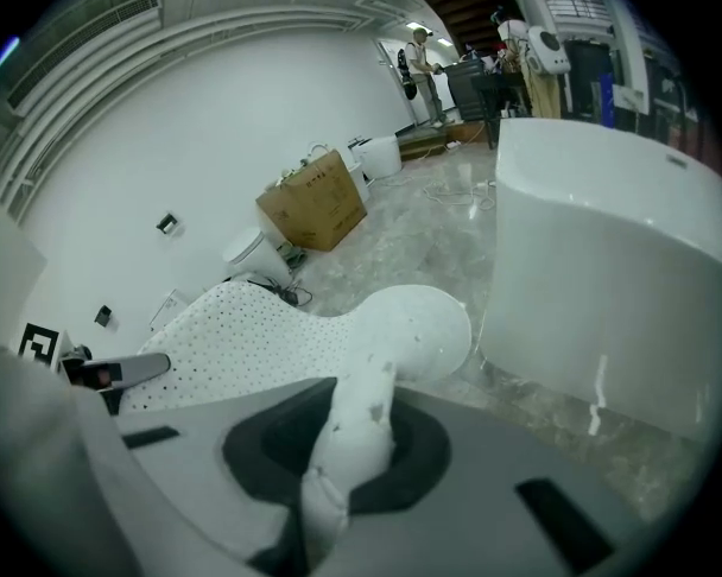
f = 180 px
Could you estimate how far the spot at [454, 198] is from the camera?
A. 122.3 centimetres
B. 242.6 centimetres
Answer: A
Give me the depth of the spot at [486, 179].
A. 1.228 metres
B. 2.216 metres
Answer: A
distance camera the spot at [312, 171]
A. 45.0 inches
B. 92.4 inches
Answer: A
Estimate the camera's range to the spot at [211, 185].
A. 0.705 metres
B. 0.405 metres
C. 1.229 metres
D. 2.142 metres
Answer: C
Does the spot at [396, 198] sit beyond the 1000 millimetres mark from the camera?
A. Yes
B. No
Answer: A
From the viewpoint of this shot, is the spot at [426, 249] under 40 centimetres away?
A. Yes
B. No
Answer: B
